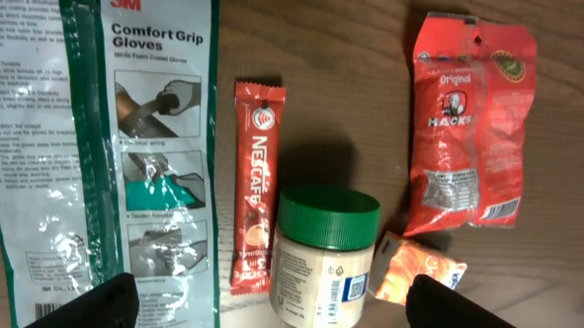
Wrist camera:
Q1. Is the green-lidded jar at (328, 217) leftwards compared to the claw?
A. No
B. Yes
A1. A

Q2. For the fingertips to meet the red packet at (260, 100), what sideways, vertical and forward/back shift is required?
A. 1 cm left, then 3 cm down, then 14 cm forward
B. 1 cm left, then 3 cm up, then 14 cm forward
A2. B

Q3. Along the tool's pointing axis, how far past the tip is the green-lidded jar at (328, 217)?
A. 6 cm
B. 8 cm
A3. B

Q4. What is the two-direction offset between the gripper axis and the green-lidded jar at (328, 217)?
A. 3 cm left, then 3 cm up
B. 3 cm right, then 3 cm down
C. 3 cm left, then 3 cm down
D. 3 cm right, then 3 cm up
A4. B

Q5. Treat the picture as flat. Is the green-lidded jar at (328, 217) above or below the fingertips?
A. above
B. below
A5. A

